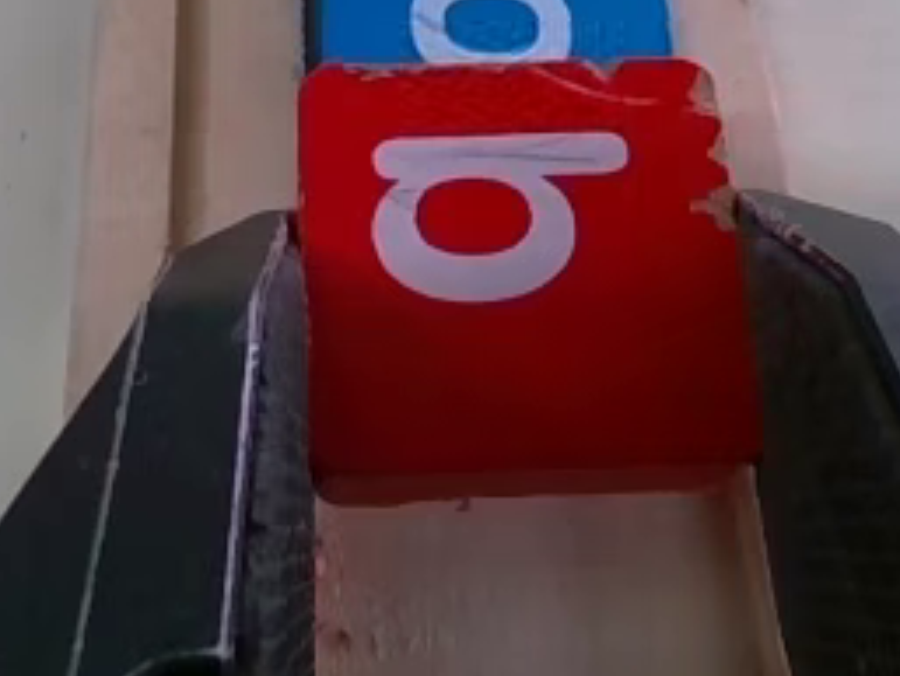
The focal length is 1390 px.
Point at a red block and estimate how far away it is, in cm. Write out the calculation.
Pixel: (527, 313)
Opposite edges: (307, 287), (741, 271)
Apparent size = √((741 - 307)² + (287 - 271)²) = 434 px
Physical size ≈ 3.0 cm
Depth = focal length · physical size / apparent size = 1390 · 3.0 / 434 = 9.6 cm
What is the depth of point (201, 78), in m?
0.123
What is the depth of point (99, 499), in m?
0.067
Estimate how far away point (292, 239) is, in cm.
9.7
